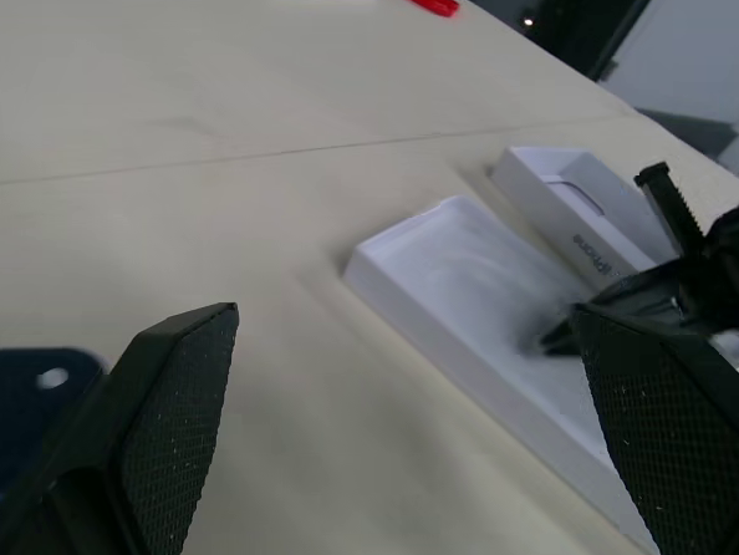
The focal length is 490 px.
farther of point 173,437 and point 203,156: Point 203,156
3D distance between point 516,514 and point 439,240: 14 cm
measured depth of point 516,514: 17 cm
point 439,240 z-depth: 26 cm
